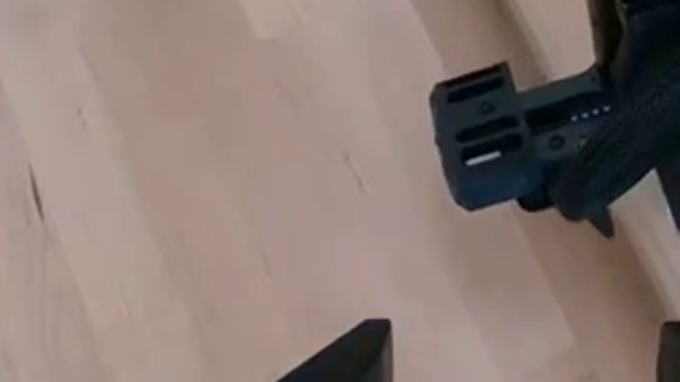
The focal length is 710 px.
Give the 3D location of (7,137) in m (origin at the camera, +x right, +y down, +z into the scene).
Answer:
(-0.182, -0.029, 0.429)

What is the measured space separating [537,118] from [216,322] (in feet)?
0.727

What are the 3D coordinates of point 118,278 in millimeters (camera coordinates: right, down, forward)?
(-117, 48, 403)

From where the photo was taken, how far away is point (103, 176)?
41.9 centimetres

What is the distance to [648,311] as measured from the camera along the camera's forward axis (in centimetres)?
37.2

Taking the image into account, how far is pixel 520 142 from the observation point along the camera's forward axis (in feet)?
0.790

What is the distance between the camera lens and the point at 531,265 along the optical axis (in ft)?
1.262

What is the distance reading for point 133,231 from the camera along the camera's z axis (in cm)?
40.9

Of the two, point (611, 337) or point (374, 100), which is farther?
point (374, 100)

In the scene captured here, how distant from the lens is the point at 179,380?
1.266 feet

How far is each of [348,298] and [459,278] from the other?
0.204 feet

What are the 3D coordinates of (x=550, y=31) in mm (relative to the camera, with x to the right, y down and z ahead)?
(115, -87, 372)

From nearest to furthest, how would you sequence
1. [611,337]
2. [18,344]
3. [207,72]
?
[611,337]
[18,344]
[207,72]

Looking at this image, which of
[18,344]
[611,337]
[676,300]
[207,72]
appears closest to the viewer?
[676,300]

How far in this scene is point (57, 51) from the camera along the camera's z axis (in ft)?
1.447

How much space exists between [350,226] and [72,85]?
0.179 m

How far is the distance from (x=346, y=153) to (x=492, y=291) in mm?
115

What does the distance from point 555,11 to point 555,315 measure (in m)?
0.167

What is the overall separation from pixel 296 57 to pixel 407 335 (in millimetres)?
175

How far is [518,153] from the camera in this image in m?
0.236

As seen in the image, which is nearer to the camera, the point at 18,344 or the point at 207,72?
the point at 18,344

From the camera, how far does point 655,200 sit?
342 mm

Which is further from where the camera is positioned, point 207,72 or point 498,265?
point 207,72
